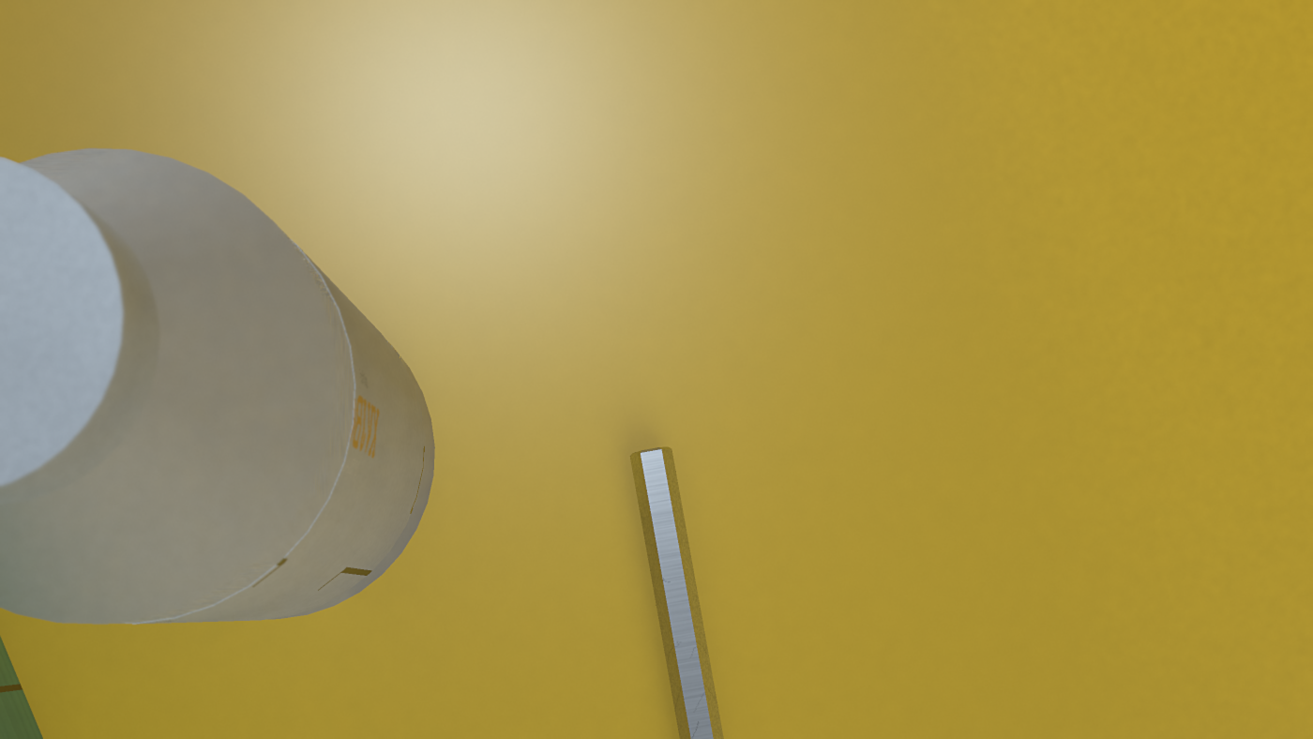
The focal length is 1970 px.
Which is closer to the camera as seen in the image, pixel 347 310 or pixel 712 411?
pixel 347 310

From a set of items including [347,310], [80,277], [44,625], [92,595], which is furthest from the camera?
[44,625]

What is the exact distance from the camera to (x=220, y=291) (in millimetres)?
199

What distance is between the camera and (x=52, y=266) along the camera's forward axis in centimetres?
17.0

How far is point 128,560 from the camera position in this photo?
0.658ft

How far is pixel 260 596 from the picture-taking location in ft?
0.80

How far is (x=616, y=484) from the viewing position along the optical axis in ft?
1.04

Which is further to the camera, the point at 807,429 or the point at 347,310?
the point at 807,429

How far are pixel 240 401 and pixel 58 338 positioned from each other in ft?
0.10

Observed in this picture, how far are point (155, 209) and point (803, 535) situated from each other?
145mm

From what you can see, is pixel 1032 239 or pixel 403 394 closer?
pixel 403 394

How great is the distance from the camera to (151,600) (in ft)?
0.69

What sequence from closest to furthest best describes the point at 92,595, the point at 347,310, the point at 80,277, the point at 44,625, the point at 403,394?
the point at 80,277 → the point at 92,595 → the point at 347,310 → the point at 403,394 → the point at 44,625

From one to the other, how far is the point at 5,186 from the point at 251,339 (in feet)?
0.12

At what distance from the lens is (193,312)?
0.634 ft

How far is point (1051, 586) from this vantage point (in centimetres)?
31.7

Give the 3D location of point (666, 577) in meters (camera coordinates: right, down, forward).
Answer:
(0.002, 0.033, 0.310)

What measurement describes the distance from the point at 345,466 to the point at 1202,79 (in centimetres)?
17.0

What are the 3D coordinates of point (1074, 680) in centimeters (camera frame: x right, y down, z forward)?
(6.7, 5.0, 31.5)

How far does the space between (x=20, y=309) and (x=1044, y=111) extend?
20.0cm

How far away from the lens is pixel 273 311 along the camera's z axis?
20.6cm

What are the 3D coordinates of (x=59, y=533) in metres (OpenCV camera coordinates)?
(-0.058, 0.016, 0.193)

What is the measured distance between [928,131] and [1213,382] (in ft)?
0.20
